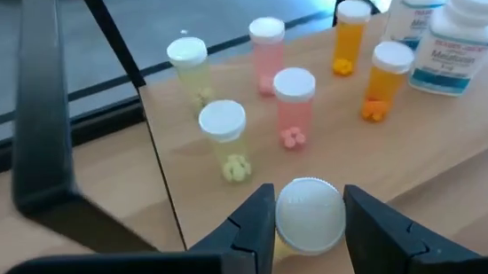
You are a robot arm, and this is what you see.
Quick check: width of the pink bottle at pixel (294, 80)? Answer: around 0.9 inches
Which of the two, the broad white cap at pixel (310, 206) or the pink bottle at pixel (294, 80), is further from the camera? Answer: the pink bottle
